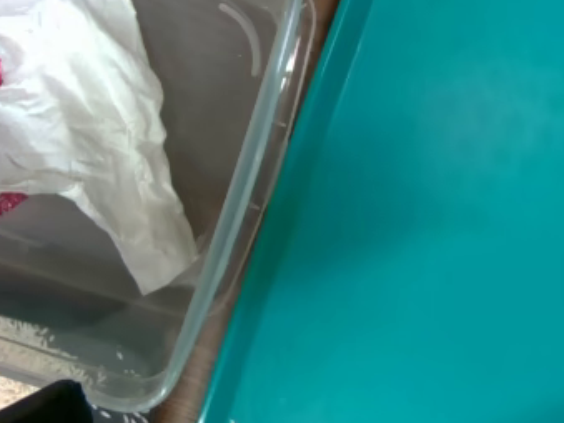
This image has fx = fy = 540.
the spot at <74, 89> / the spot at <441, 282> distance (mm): 213
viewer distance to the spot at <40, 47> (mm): 259
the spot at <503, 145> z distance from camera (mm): 280
